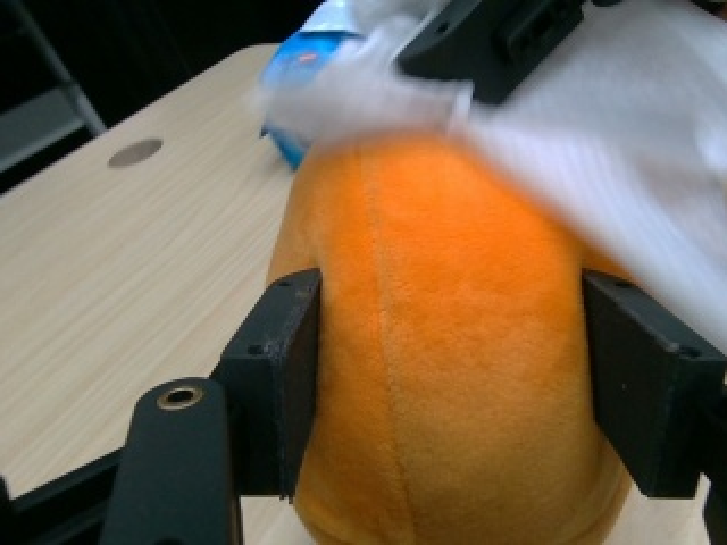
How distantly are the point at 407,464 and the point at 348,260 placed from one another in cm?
3.5

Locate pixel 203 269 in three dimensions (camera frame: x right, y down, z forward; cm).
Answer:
(-9.3, -0.2, 29.9)

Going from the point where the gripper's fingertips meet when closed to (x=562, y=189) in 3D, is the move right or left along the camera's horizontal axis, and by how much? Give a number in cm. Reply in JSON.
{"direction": "right", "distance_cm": 2.2}

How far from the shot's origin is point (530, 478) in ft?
0.252

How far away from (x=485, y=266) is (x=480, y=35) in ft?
0.164

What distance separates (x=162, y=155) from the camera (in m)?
0.438

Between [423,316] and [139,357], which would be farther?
[139,357]

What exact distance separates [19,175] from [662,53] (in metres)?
2.118

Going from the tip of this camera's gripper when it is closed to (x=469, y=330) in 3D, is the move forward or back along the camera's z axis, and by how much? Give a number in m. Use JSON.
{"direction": "back", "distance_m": 0.032}

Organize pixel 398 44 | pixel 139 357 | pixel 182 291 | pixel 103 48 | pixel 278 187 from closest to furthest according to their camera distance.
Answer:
pixel 398 44 → pixel 139 357 → pixel 182 291 → pixel 278 187 → pixel 103 48

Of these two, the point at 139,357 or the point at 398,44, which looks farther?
the point at 139,357

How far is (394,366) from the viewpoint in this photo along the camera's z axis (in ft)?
0.259

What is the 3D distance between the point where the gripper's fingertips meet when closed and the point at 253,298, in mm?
173

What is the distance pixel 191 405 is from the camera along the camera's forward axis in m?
0.064

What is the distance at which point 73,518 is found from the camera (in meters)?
0.064

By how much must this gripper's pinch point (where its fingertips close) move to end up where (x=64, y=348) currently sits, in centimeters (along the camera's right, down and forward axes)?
(-17.8, 3.3, 16.4)

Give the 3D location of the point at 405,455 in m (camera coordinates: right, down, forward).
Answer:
(0.007, 0.028, 0.076)

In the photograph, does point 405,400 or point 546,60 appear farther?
point 546,60

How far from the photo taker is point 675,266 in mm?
101

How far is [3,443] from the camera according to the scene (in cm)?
23.7

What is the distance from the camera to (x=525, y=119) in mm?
105

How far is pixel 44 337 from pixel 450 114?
28.0 centimetres

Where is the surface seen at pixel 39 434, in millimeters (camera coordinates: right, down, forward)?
(-146, 74, 235)

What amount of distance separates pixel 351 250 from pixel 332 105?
0.039m

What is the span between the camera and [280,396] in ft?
0.223

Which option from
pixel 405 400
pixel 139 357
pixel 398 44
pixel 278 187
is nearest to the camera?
pixel 405 400

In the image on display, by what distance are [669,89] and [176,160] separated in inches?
15.46
